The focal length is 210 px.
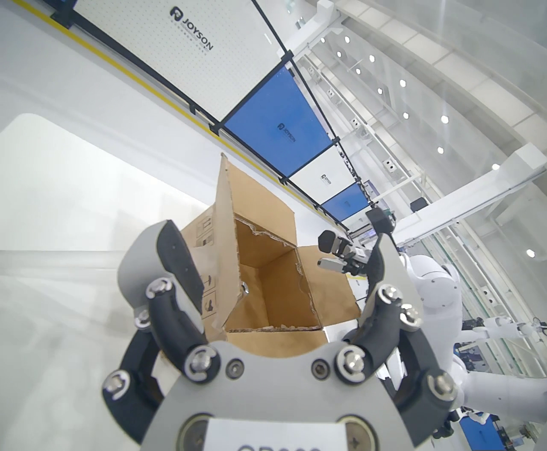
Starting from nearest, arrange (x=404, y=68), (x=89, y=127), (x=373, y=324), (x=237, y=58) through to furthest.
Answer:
(x=373, y=324) → (x=89, y=127) → (x=237, y=58) → (x=404, y=68)

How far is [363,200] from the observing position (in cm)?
423.3

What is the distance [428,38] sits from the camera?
14.902 ft

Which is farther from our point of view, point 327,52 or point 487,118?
point 327,52

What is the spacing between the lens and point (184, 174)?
61.88 inches

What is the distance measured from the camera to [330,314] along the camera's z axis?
0.501 m

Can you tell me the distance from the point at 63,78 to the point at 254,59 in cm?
145.2

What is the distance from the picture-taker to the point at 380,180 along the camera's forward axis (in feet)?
18.729

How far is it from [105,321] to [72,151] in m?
0.338

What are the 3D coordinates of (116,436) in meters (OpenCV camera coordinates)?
(-0.212, 0.279, 0.241)

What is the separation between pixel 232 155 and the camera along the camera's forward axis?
92.43 inches

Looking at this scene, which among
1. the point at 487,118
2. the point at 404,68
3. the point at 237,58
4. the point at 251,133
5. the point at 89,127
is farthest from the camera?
the point at 404,68

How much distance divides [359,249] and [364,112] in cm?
726.7

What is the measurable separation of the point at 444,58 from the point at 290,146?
5.185 m

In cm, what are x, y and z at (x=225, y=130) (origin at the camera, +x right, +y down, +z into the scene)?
(-56.9, -106.9, 227.2)

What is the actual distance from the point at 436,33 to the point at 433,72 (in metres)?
0.847

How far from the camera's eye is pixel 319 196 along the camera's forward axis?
147.63 inches

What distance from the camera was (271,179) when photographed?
2896mm

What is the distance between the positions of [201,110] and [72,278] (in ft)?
7.235

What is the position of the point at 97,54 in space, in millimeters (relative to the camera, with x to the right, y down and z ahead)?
(-1413, -1354, 1459)

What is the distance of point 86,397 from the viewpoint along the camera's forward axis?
240mm

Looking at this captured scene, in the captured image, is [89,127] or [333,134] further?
[333,134]
